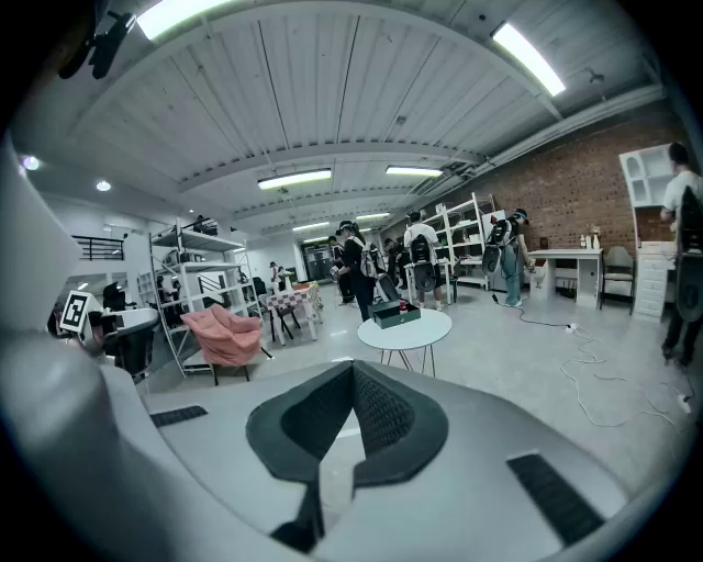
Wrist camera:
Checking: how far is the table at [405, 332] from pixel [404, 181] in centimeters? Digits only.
462
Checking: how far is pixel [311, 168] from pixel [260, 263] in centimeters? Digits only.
394
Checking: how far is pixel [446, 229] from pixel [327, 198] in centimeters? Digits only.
322
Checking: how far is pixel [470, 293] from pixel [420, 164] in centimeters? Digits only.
301
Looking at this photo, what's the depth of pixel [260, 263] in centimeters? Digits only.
543
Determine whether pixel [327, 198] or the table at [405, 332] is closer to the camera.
table at [405, 332]
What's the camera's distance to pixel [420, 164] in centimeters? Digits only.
309
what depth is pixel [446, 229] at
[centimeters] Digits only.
377
